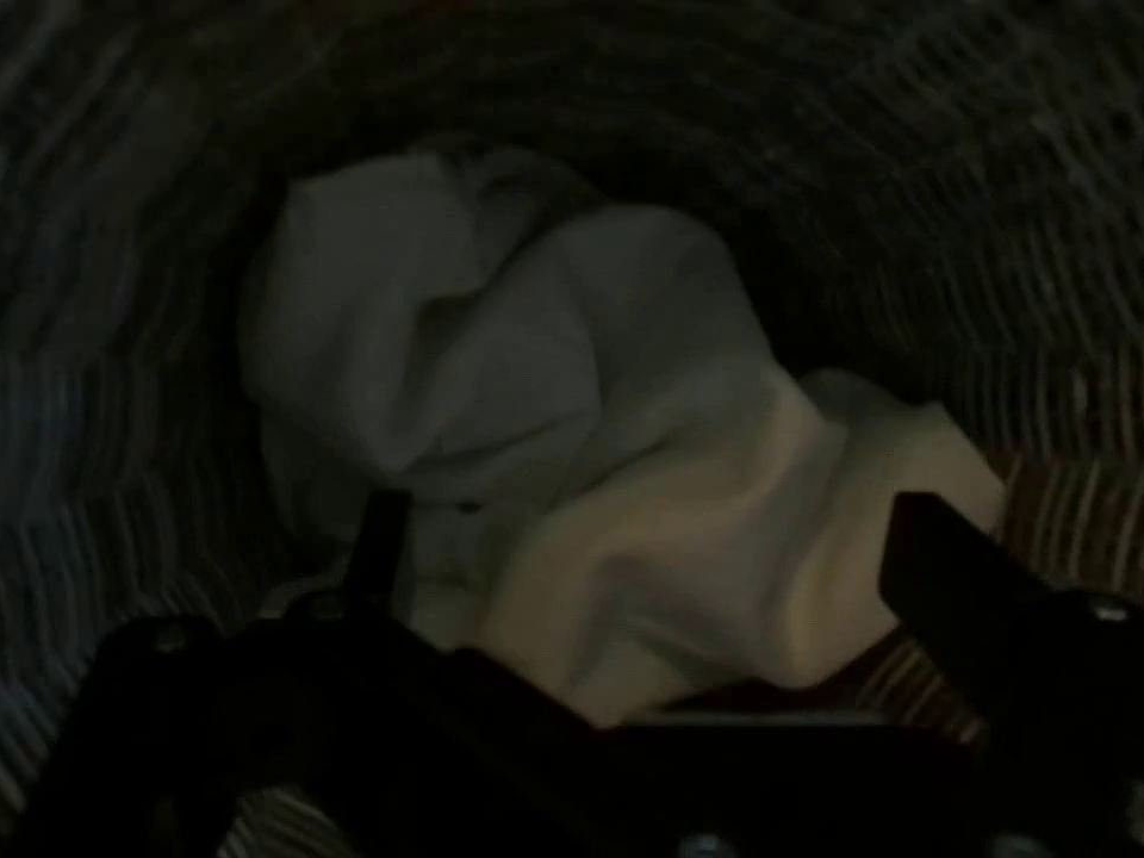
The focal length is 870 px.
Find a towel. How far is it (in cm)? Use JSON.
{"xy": [508, 361], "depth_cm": 26.7}
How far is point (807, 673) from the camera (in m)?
0.24
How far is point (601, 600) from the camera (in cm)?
24.7
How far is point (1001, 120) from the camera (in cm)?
19.5
